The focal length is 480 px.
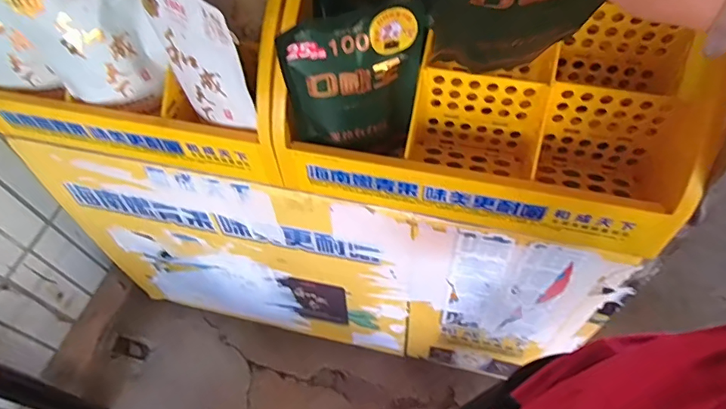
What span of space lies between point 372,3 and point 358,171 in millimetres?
210

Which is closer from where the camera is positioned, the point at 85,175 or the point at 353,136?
the point at 353,136

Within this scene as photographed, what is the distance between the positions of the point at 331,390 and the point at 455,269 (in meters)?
0.609

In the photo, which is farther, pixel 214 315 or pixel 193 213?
pixel 214 315

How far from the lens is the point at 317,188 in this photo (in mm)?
668

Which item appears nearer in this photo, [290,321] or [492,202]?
[492,202]

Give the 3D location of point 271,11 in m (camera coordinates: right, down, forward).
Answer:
(-0.110, -0.234, 0.567)

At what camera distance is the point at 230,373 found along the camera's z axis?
1.275 meters

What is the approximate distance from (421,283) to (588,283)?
0.269 meters

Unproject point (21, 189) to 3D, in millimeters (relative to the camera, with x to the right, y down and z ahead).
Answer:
(-701, -33, 990)

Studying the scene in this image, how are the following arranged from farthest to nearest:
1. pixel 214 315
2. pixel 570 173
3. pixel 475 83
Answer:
1. pixel 214 315
2. pixel 570 173
3. pixel 475 83

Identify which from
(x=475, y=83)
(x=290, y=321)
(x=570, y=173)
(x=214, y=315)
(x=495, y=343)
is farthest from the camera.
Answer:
(x=214, y=315)

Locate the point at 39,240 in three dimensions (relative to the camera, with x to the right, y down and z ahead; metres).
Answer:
(-0.706, 0.076, 1.061)

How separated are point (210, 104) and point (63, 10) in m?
0.212

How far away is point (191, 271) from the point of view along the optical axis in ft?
3.572

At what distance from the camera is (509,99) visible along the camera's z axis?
0.590m

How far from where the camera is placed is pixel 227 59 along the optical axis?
0.539 metres

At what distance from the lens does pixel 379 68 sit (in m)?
0.545

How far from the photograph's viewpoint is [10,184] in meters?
0.969

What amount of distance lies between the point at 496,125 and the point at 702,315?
1.050 m

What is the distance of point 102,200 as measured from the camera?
90.5 cm

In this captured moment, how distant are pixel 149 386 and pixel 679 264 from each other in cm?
145.1

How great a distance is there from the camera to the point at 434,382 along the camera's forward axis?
1.206 m
